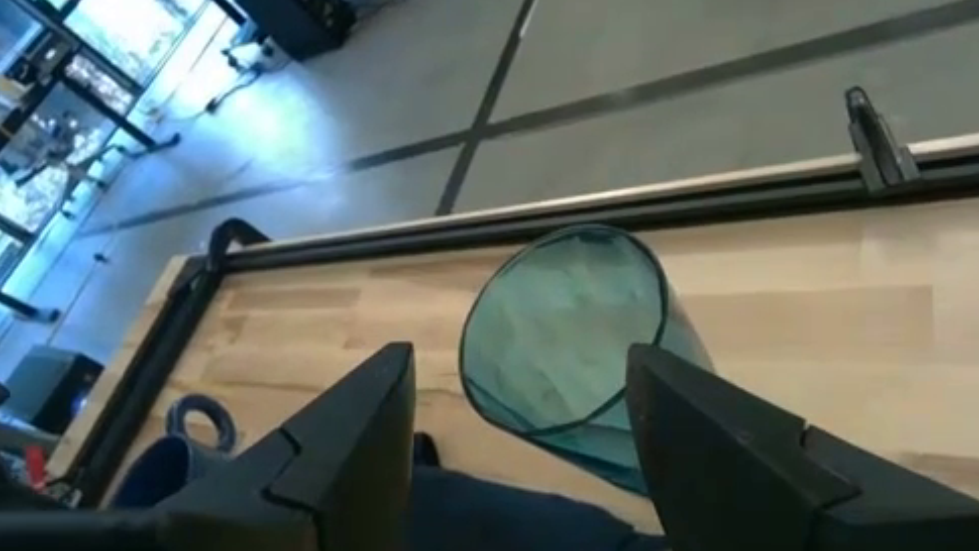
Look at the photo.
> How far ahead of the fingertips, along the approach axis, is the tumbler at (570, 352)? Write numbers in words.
One hundred sixty-six millimetres
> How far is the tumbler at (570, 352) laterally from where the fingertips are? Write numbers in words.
Thirty-two millimetres right
